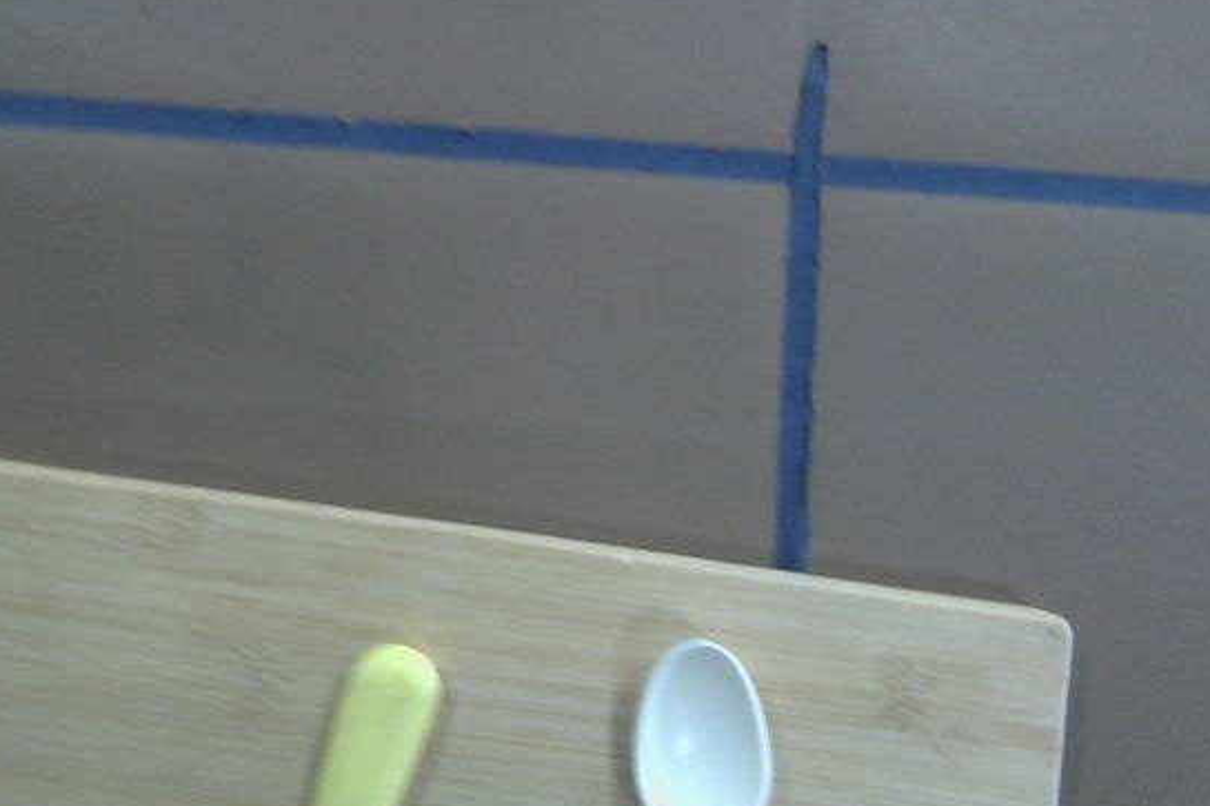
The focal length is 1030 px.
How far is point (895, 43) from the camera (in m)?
0.31
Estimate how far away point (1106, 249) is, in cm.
30.2
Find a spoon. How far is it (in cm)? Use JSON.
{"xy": [702, 729], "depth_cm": 26.4}
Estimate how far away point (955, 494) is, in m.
0.29
